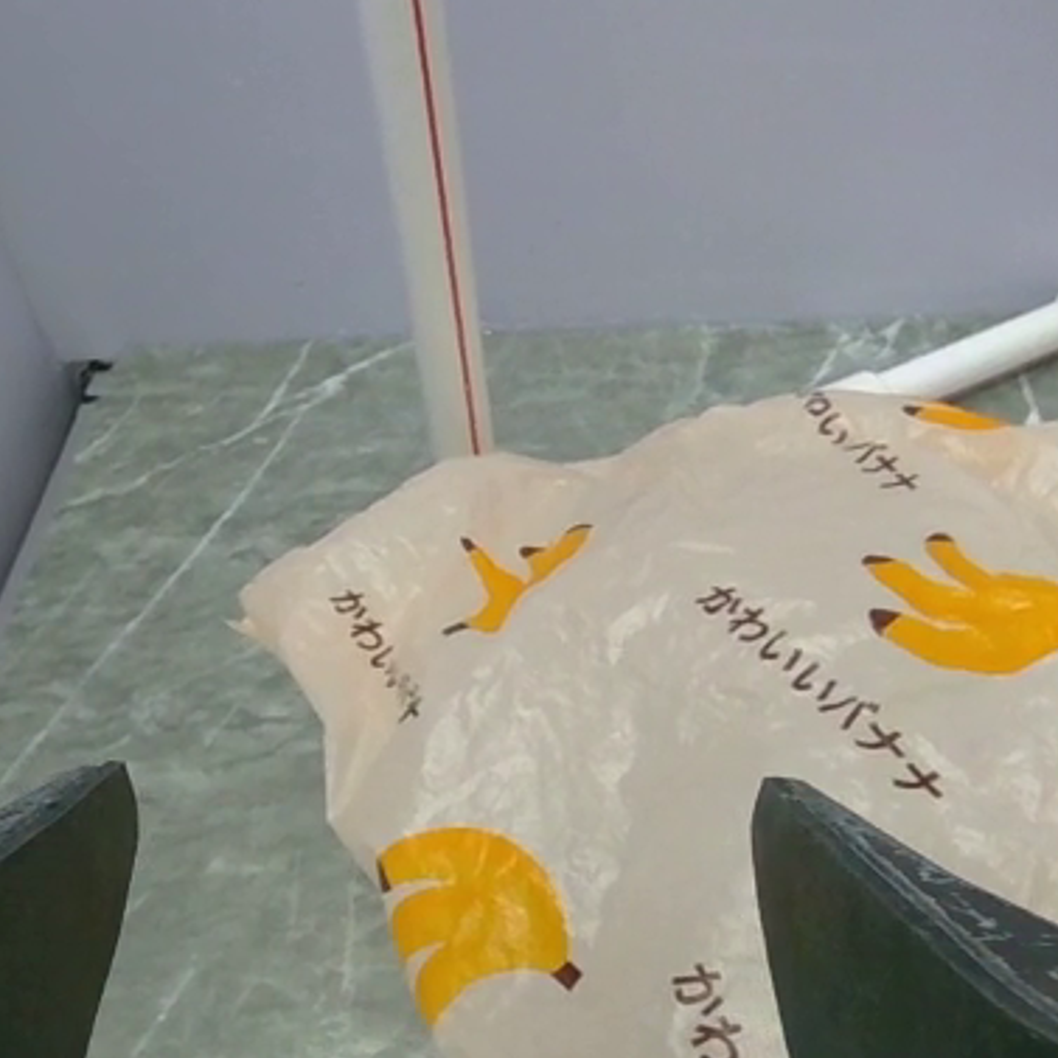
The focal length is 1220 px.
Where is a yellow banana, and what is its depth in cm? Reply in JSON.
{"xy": [481, 916], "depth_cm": 29.2}
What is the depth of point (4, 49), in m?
0.59
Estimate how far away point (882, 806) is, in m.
0.26
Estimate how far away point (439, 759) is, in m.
0.32
